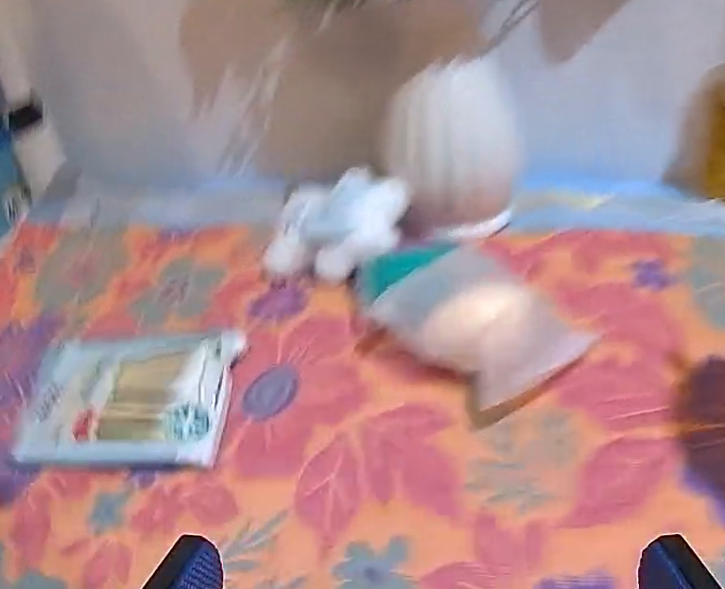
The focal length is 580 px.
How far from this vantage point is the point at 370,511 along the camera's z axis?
0.227 meters

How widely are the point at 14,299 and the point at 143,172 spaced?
19.6 centimetres

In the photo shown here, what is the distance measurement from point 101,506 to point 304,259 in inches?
7.44

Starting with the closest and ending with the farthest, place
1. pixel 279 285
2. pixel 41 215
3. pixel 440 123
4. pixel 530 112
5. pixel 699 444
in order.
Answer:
1. pixel 699 444
2. pixel 440 123
3. pixel 279 285
4. pixel 530 112
5. pixel 41 215

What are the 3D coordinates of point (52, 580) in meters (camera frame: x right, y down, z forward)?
(-0.148, 0.124, 0.218)

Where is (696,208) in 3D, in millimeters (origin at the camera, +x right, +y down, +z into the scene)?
(244, -72, 381)

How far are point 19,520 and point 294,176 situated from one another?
37.2 centimetres

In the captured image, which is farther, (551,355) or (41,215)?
(41,215)

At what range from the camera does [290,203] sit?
0.392 metres

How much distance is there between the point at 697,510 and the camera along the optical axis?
19.4cm

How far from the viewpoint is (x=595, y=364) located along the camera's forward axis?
0.270 metres

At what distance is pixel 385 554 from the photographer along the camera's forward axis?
0.209 metres

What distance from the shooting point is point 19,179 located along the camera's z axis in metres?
0.553

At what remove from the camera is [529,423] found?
0.816 feet

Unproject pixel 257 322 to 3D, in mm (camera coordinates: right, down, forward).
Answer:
(-63, 16, 343)

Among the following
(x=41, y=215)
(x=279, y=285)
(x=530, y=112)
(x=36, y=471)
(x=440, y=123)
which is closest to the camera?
(x=36, y=471)

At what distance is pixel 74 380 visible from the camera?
31.5 cm

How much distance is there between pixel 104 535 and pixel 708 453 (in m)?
0.278

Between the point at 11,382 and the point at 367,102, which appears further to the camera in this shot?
the point at 367,102

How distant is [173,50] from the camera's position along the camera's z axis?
18.73 inches

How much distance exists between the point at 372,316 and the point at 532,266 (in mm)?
115

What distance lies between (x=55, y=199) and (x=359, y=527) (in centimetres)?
45.2

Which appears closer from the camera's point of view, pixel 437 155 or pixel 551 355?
pixel 551 355
